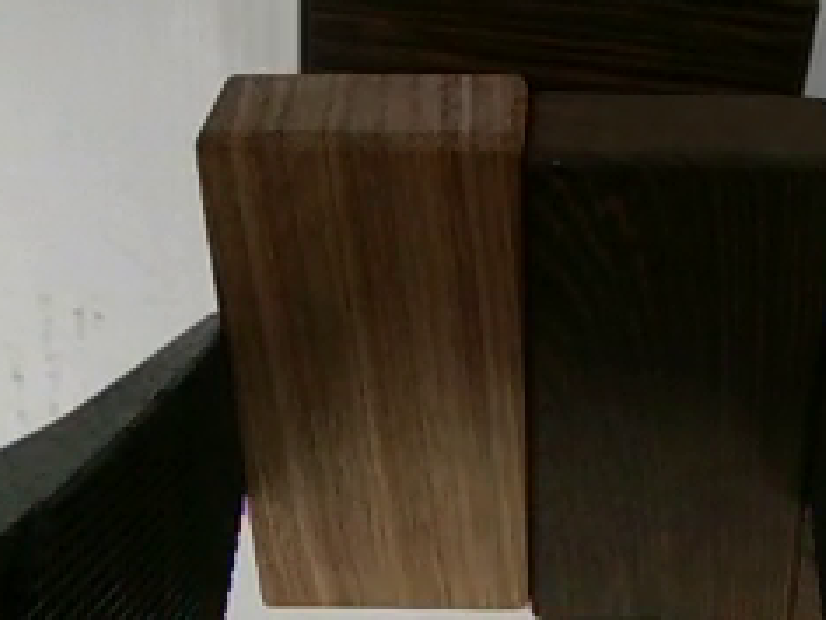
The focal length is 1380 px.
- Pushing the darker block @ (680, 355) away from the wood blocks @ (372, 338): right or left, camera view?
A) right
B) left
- A
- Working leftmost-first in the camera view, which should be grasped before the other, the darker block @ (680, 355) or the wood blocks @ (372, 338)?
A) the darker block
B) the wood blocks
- B
